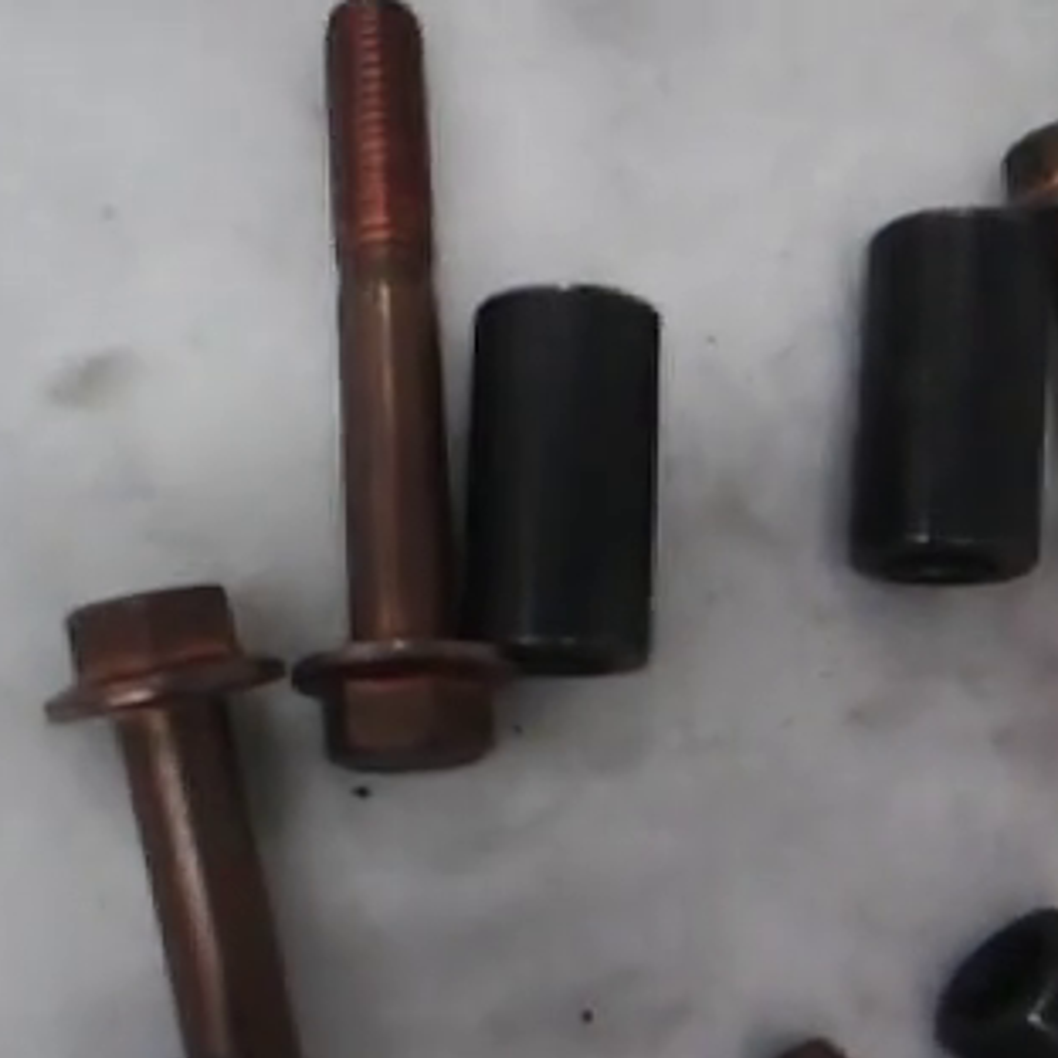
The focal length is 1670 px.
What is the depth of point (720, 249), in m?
0.17
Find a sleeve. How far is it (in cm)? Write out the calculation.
Pixel: (561, 476)
Edges: (558, 676), (564, 290)
Size in the image = sqrt((564 - 558)^2 + (676 - 290)^2) = 386 px
Physical size ≈ 3.6 cm
Depth = focal length * physical size / size in the image = 1670 * 3.6 / 386 = 15.6 cm
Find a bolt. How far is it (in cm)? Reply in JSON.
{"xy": [381, 374], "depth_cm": 15.7}
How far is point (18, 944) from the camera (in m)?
0.15
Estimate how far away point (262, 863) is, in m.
0.16
